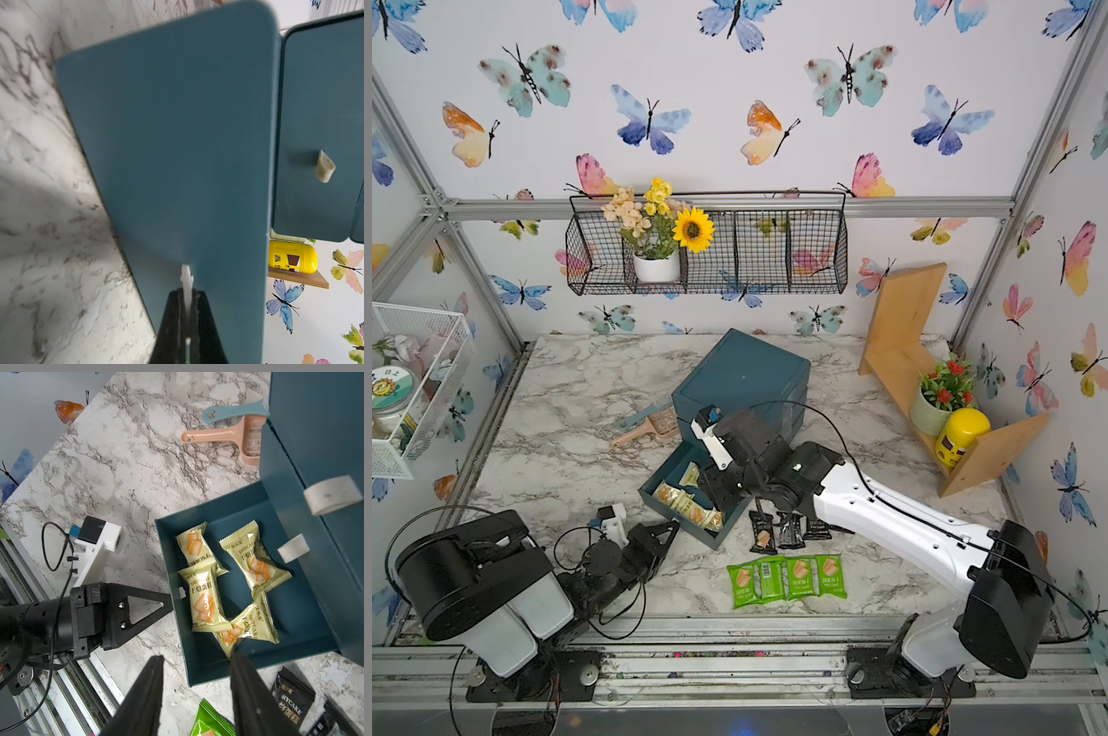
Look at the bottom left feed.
How far do I shift left or right to line up with the drawer near (299, 614)?
[1] left: 13.2 cm
[2] right: 13.2 cm
Answer: 2
How far must the jaws travel forward to reach the level of the drawer near (299, 614)?
[1] 2.5 cm
[2] 4.4 cm
[3] 7.7 cm
[4] 13.3 cm
Answer: 4
